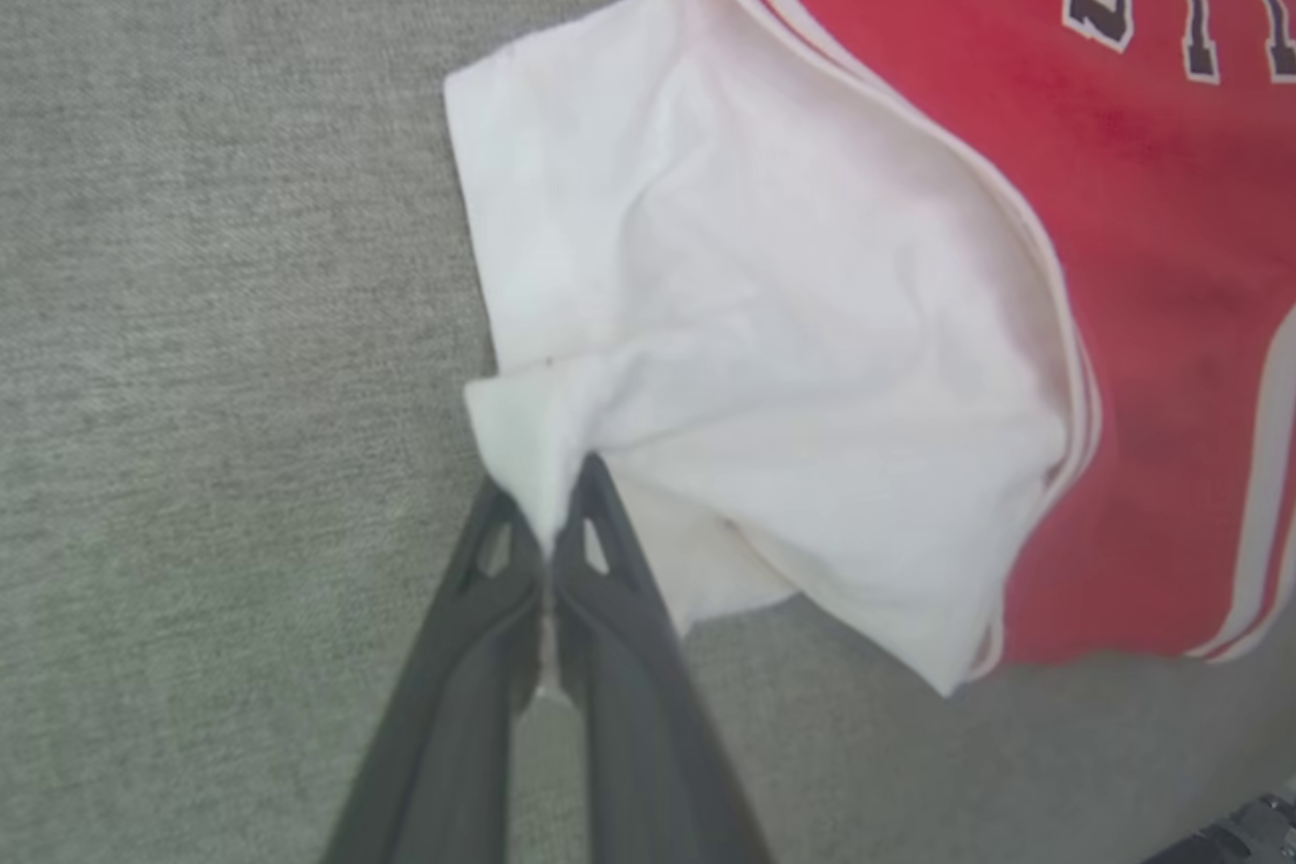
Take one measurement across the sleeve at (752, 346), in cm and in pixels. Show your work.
Actual span ~ 13.2 cm
Opposite edges: (447, 105), (1016, 554)
Span in pixels = sqrt((1016 - 447)**2 + (554 - 105)**2) = 725 px
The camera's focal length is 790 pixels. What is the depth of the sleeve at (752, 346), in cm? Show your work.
Depth = focal length * actual span / span in pixels = 790 * 13.2 / 725 = 14.4 cm
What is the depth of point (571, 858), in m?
0.138
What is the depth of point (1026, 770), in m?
0.167
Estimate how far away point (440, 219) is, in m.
0.137
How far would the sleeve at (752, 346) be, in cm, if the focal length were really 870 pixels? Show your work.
Depth = focal length * actual span / span in pixels = 870 * 13.2 / 725 = 15.8 cm
